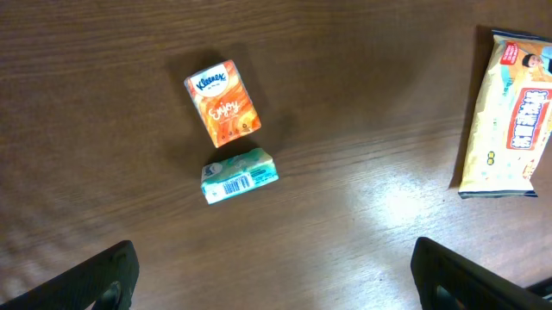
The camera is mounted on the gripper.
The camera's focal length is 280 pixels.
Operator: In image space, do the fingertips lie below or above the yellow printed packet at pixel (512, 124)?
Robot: Below.
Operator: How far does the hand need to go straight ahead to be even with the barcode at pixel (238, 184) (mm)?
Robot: 162
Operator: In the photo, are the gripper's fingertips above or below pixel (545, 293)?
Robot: Above.
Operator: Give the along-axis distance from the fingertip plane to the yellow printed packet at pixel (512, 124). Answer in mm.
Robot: 291
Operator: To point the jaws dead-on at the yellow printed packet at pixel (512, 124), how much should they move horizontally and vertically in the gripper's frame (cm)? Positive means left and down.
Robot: -33, 6
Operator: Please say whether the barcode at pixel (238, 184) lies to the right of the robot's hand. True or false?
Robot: False.
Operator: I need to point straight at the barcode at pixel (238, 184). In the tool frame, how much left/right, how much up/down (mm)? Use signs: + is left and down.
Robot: 37, 74
